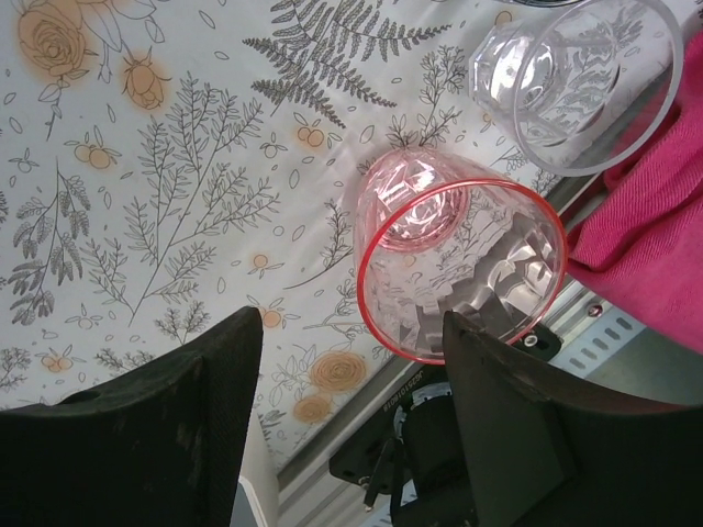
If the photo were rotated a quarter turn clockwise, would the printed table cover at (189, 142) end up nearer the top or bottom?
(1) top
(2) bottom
(1)
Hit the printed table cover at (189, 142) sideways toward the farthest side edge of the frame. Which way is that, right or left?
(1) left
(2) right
(2)
